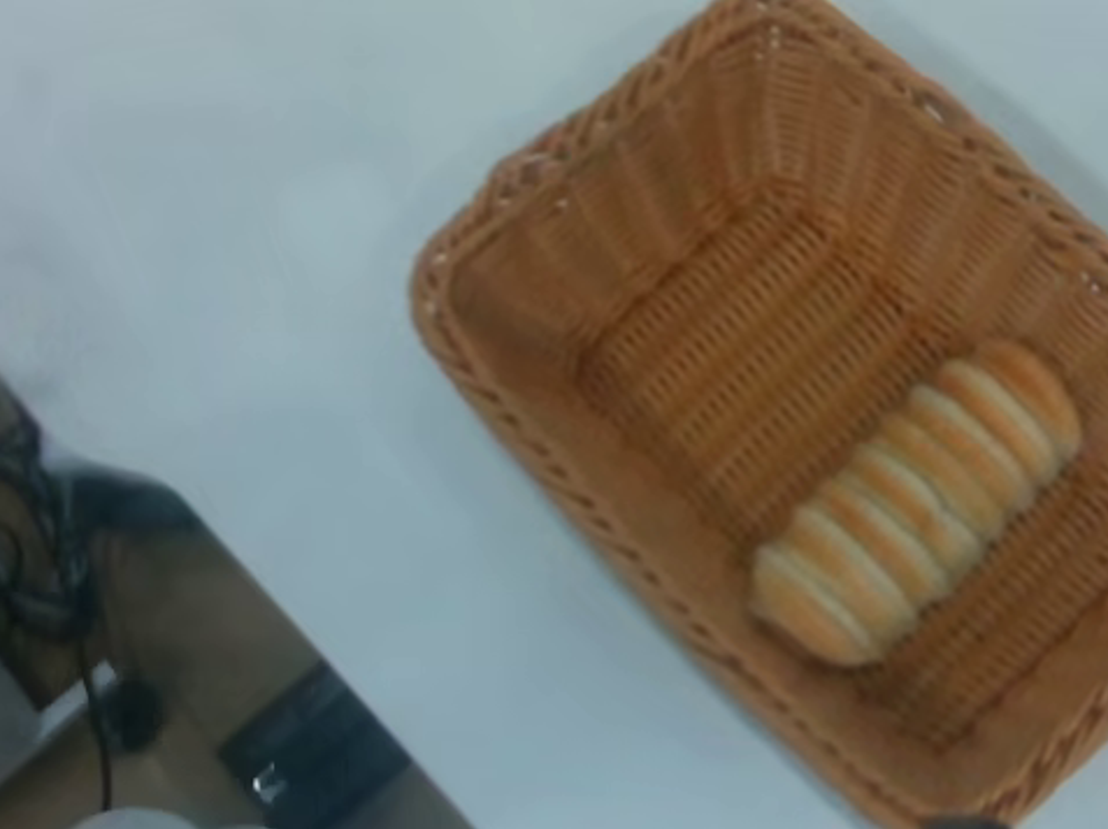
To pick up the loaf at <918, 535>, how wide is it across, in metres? roughly 0.063 m
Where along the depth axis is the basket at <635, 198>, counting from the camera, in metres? roughly 0.566 m
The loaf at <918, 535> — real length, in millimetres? roughly 141 mm
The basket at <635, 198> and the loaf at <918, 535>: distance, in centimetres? roughly 17.8 cm
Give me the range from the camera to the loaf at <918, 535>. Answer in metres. roughly 0.517 m
